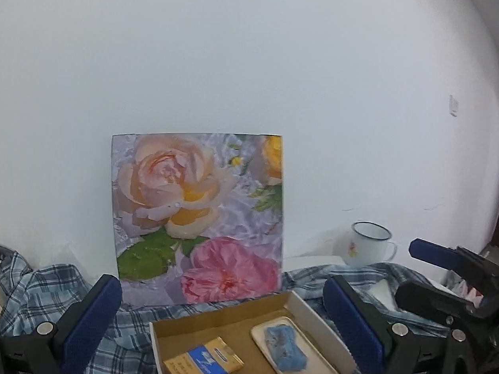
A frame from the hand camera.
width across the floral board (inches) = 11.6
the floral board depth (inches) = 15.8
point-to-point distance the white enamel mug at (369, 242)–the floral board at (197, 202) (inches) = 15.5
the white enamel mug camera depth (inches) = 18.9
